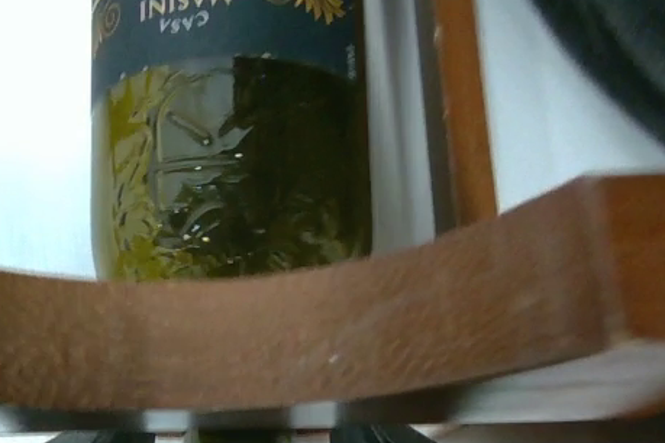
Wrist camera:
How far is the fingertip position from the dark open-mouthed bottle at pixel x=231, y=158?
approximately 60 millimeters

